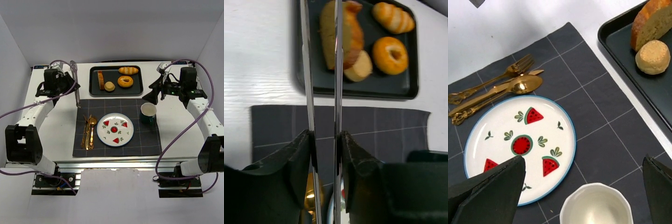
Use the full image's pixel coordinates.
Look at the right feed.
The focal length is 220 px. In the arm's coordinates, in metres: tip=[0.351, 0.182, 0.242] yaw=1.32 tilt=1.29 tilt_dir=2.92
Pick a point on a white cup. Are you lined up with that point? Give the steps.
White cup: at (596, 222)
Spot straight below the gripper: (597, 189)
Gap right in the picture ~ -0.005 m
Gap up in the picture ~ -0.034 m
Picture right, in the arm's axes = (cos(yaw), sin(yaw)) = (cos(1.32), sin(1.32)) = (0.248, 0.969)
Picture up, in the arm's axes = (-sin(yaw), cos(yaw)) = (-0.969, 0.248)
Move = gap right * picture right + gap up * picture up = -0.005 * (0.248, 0.969) + (-0.034) * (-0.969, 0.248) = (0.032, -0.013) m
New position = tip + move = (0.351, 0.182) + (0.032, -0.013) = (0.383, 0.169) m
Length of the move = sqrt(0.032**2 + (-0.013)**2) = 0.035 m
Lined up (within 0.02 m)? 0.035 >= 0.02, so no
